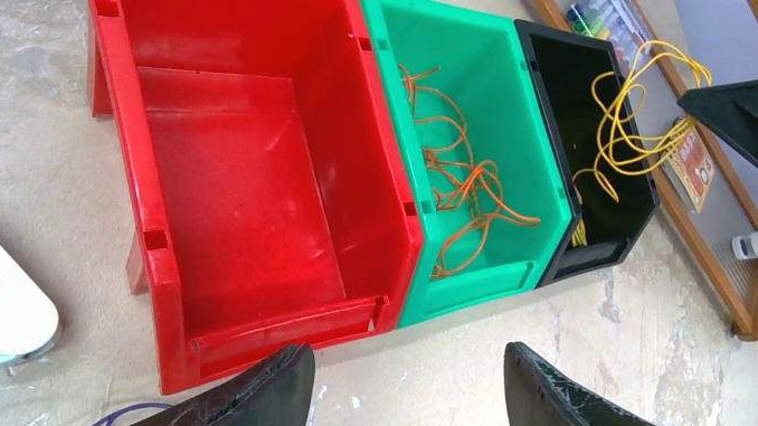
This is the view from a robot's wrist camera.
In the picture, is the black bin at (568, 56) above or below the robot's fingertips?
above

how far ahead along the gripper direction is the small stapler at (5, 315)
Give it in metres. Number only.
0.028

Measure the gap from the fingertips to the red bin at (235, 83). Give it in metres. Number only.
0.217

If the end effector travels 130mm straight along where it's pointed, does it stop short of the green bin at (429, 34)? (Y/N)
Y

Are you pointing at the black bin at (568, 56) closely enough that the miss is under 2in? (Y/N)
N

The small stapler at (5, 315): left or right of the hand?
left

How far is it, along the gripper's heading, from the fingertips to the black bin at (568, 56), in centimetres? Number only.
29.4

